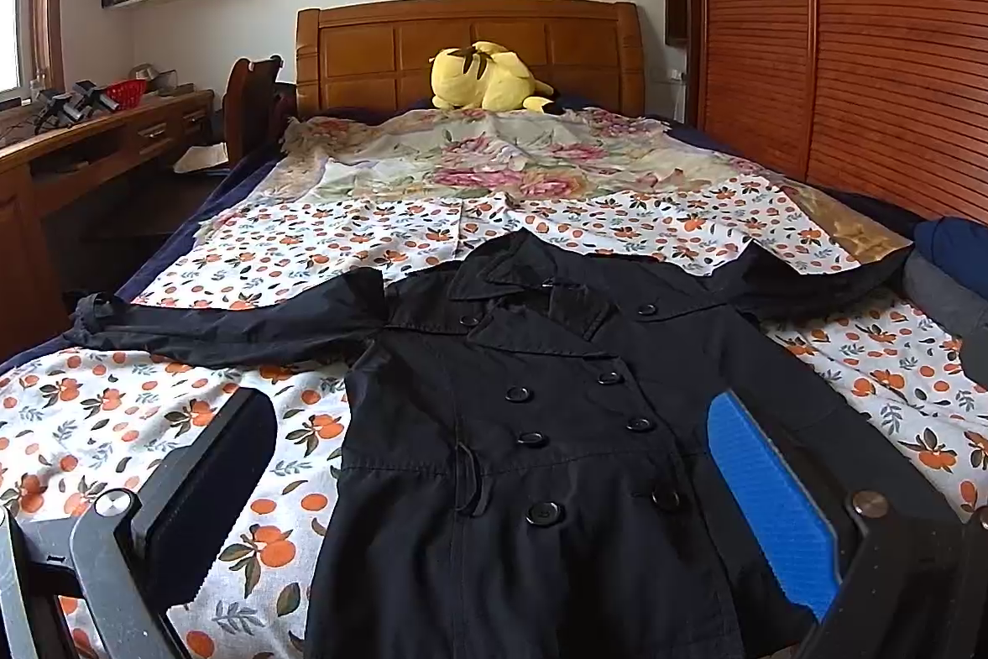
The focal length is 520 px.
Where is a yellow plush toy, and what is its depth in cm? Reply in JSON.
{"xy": [487, 78], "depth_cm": 173.1}
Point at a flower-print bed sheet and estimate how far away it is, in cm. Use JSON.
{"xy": [408, 196], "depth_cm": 106.3}
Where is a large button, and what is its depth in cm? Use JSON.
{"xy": [543, 514], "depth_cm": 30.1}
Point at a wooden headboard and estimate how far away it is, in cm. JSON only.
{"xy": [361, 55], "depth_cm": 186.4}
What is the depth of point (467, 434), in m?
0.396
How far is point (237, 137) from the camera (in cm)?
126.4
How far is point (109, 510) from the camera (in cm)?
6.1
